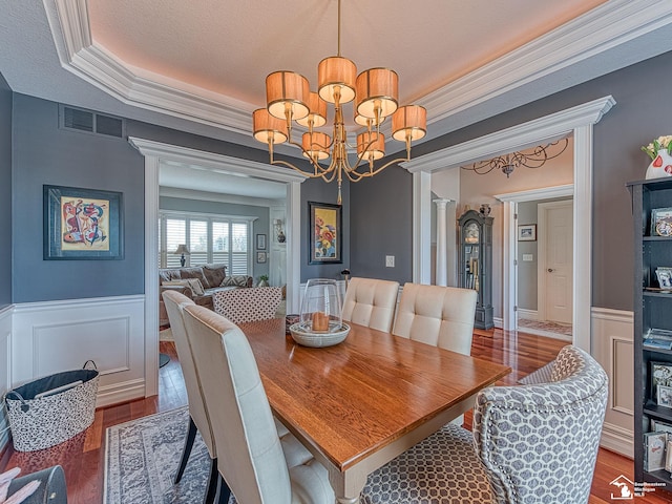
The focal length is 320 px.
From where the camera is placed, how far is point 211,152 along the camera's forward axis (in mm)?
3066

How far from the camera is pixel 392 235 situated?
144 inches

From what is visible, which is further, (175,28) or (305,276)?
(305,276)

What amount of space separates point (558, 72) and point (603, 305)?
152 cm

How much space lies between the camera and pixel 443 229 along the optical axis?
16.5 feet

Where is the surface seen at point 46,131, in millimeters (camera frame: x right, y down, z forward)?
(-2153, -895, 2355)

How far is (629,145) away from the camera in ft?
6.41

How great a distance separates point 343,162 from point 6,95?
2.36 meters

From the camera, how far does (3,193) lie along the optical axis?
2.12 m

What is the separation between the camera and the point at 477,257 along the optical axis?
4953 millimetres

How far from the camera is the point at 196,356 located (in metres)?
1.14

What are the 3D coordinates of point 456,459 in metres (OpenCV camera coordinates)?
(0.44, 0.75, 1.15)

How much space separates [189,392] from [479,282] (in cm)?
445

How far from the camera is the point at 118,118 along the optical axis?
2621 mm

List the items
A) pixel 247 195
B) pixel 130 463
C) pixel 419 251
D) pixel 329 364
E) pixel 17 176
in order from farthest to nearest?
pixel 247 195, pixel 419 251, pixel 17 176, pixel 130 463, pixel 329 364

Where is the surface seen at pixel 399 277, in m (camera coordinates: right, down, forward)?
(0.72, 0.29, 3.57)

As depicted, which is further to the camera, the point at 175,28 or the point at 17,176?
the point at 17,176

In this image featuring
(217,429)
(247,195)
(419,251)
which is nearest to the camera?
(217,429)

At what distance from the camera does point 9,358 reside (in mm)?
2207

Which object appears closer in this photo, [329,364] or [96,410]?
[329,364]

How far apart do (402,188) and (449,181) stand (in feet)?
7.08

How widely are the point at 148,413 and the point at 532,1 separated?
3.70 metres

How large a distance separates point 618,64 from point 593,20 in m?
0.40
